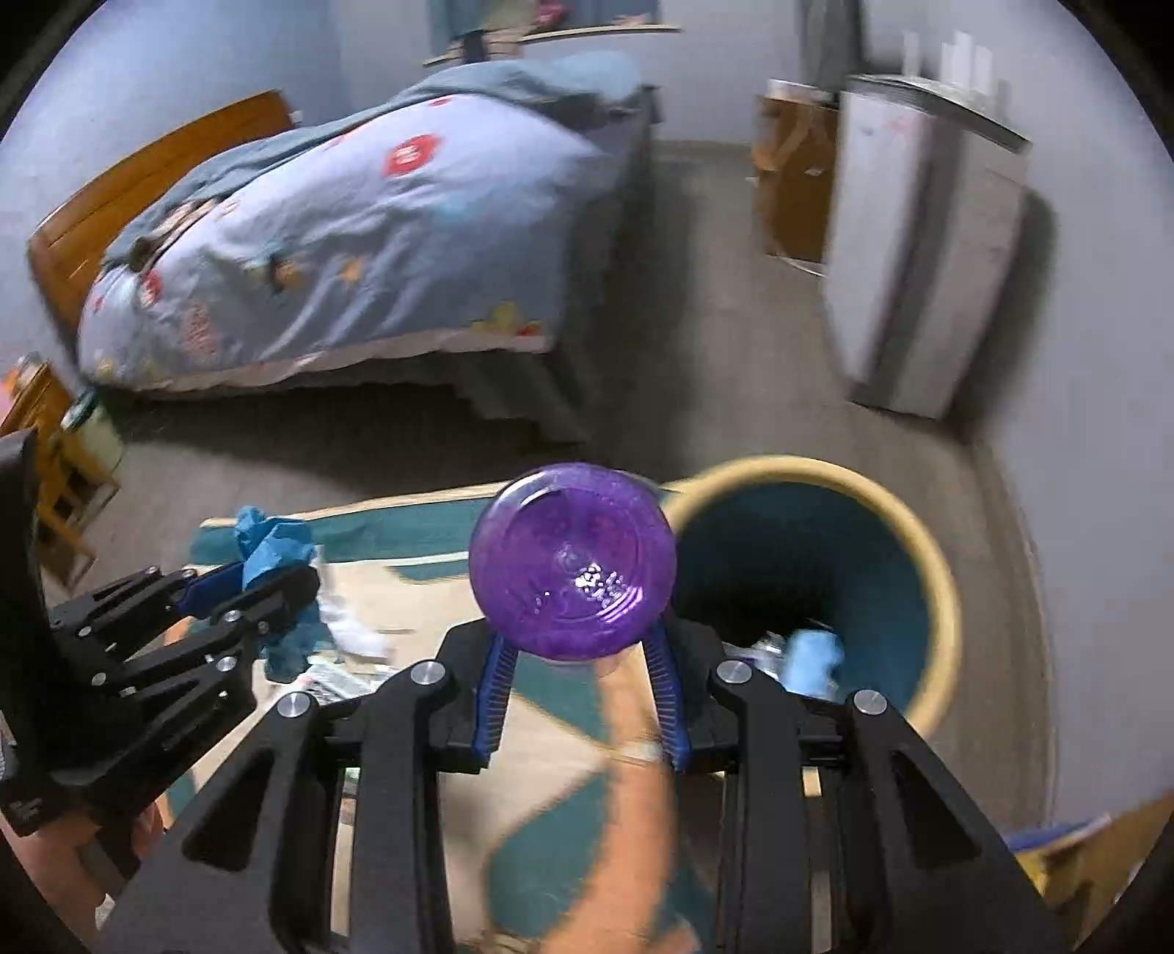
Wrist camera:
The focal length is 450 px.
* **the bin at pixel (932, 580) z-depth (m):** 0.268
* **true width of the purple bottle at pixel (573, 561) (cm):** 4.0
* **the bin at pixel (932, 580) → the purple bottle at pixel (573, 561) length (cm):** 33.4
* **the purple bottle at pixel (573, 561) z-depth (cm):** 8.9
